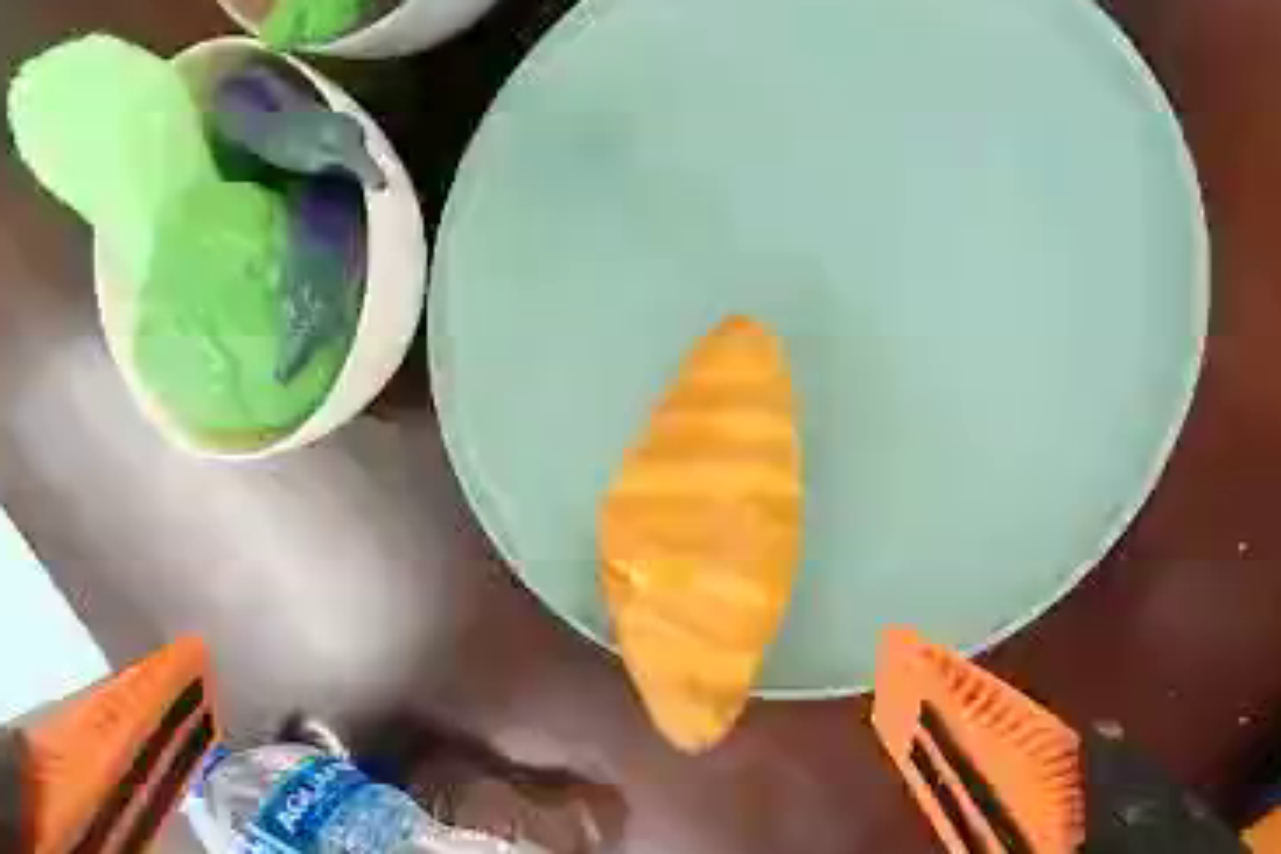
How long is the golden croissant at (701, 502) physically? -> 13.4 centimeters.
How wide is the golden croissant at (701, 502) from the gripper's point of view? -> 6.3 centimeters.
